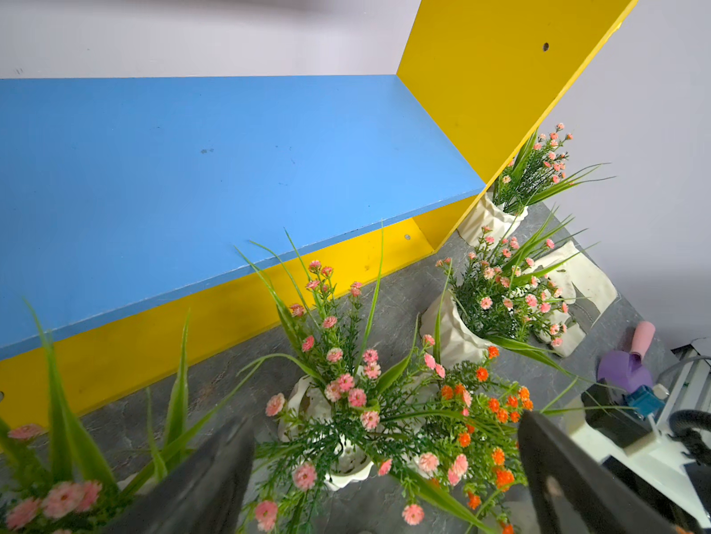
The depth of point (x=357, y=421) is 198 mm.
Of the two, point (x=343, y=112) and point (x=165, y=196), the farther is point (x=343, y=112).
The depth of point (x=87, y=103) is 250 mm.
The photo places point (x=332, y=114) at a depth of 326 mm.
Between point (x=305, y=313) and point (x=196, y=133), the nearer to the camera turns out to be point (x=305, y=313).
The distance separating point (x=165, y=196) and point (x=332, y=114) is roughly 183 mm.
